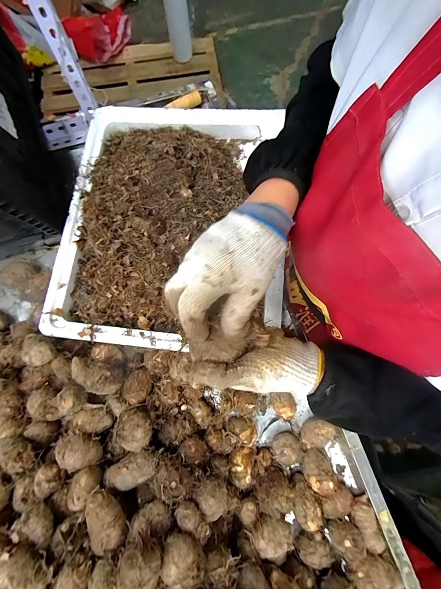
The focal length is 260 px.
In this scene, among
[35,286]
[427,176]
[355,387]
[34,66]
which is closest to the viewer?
[427,176]

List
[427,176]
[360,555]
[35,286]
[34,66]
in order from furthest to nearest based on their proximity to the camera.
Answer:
[34,66] > [35,286] > [360,555] > [427,176]

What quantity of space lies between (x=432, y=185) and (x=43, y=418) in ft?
1.676

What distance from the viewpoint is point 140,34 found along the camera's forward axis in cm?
140.6

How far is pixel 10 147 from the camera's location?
16.64 inches

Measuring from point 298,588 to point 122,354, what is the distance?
39.4cm

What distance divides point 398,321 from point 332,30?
201.0cm

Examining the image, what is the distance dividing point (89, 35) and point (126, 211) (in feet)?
4.455

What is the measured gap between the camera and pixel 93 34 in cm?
120.6

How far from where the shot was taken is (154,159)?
1.510 ft

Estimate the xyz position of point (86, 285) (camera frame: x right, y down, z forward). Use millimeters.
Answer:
(-230, -15, 452)

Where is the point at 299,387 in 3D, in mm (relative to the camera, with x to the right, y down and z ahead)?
(81, 95, 270)

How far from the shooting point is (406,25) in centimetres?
17.2

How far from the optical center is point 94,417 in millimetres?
374

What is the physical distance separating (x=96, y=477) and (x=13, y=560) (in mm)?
93

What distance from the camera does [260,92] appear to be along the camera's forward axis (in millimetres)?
1455

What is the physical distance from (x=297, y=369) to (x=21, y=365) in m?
0.408

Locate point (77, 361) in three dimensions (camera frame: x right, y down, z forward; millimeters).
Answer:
(-211, 99, 389)

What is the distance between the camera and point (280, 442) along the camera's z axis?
0.409 m

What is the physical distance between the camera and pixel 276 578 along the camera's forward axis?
353 millimetres

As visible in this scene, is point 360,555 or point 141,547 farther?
point 360,555

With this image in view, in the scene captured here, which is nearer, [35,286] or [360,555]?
[360,555]

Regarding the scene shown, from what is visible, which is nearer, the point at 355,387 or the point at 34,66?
the point at 355,387
